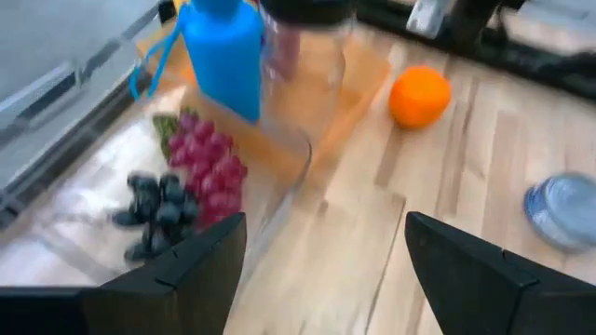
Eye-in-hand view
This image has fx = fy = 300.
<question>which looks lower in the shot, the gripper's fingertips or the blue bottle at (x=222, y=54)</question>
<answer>the gripper's fingertips</answer>
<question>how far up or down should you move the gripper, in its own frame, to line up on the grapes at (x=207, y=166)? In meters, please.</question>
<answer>down 0.039 m</answer>
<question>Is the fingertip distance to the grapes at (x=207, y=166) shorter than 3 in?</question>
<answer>no</answer>
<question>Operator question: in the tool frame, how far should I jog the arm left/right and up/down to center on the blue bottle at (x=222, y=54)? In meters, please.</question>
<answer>left 0.081 m / up 0.061 m</answer>
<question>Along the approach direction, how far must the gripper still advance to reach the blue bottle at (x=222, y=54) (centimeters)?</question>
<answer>about 19.3 cm</answer>
